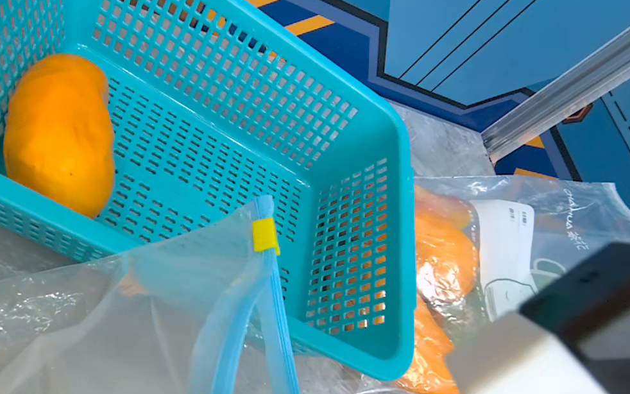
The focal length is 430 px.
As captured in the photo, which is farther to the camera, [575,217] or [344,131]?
[575,217]

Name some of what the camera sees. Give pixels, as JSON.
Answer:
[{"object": "bag", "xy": [42, 364]}]

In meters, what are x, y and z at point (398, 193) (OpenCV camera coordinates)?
(0.068, 0.000, 0.407)

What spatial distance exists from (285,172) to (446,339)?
0.727 ft

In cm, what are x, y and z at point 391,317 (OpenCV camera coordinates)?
(5.4, 8.5, 33.4)

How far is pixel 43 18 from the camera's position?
320 millimetres

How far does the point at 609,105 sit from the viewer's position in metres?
0.79

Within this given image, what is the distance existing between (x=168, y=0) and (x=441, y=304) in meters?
0.35

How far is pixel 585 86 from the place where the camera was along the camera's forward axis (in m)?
0.80

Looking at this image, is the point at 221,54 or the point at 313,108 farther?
the point at 313,108

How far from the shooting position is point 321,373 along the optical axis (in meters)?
0.39

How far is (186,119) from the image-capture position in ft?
1.41

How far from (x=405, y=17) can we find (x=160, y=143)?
37.9 centimetres

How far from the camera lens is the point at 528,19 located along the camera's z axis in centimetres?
69.2

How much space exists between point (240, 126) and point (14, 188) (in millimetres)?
279

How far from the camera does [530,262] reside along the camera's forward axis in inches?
19.02

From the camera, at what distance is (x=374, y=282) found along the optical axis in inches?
14.29

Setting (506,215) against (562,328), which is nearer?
(562,328)
